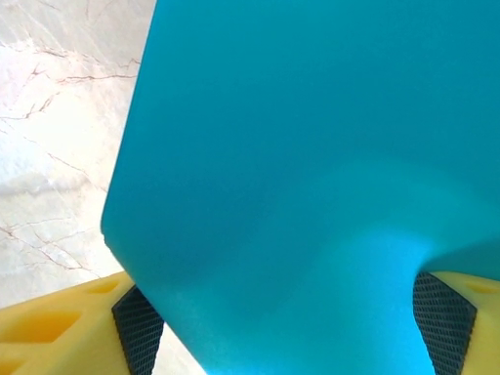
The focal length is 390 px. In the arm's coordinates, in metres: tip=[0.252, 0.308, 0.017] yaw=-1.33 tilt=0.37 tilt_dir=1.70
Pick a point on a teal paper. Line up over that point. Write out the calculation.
Teal paper: at (368, 102)
Going straight down, the gripper lands at: (293, 286)
Gap right in the image ≈ 0.015 m
Gap up in the image ≈ 0.049 m
Image right, in the arm's axes = (cos(yaw), sin(yaw)) = (cos(-1.33), sin(-1.33)) = (0.238, -0.971)
Image up, in the arm's axes = (-sin(yaw), cos(yaw)) = (0.971, 0.238)
Move = gap right · image right + gap up · image up = 0.015 · (0.238, -0.971) + 0.049 · (0.971, 0.238) = (0.051, -0.003) m
Target = tip + move = (0.252, 0.308) + (0.051, -0.003) = (0.303, 0.305) m
Length of the move = √(0.051² + (-0.003)²) = 0.051 m
Already lined up (within 0.02 m)? 0.051 ≥ 0.02, so no
